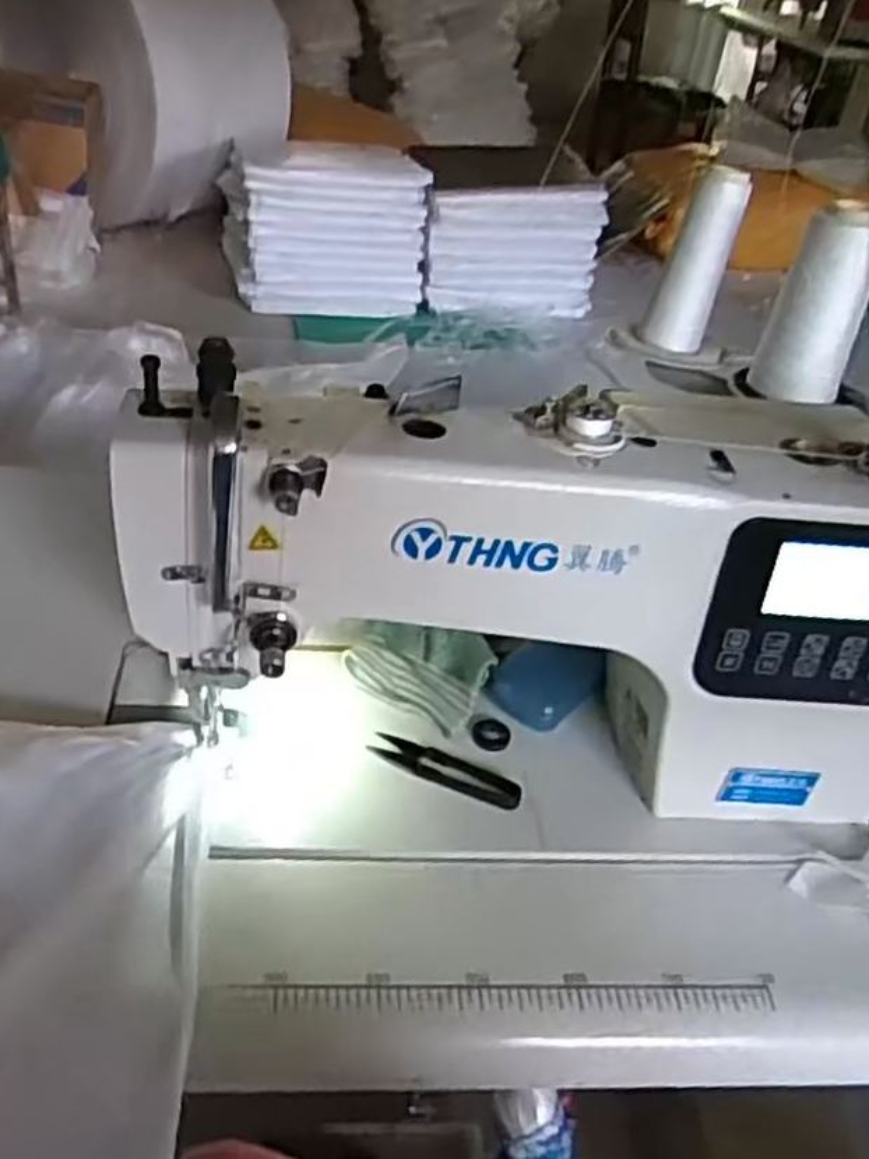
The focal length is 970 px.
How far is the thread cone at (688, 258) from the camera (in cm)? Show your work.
Edges: (726, 165), (664, 352)
Physical size ≈ 18.6 cm
Size in pixels = √((726 - 664)² + (352 - 165)²) = 197 px
Depth = focal length · physical size / size in pixels = 970 · 18.6 / 197 = 91.6 cm
